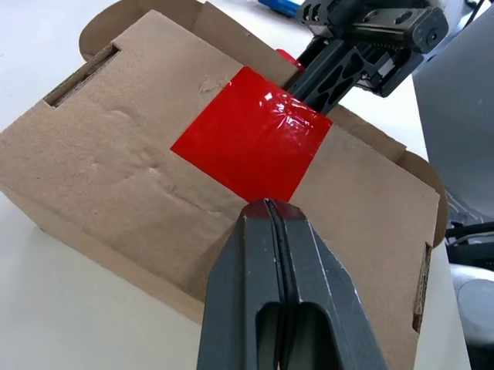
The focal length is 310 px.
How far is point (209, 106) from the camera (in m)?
0.12
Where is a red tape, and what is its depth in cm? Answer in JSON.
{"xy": [256, 139], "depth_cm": 10.8}
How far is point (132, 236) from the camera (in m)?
0.08
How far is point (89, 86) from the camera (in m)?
0.11
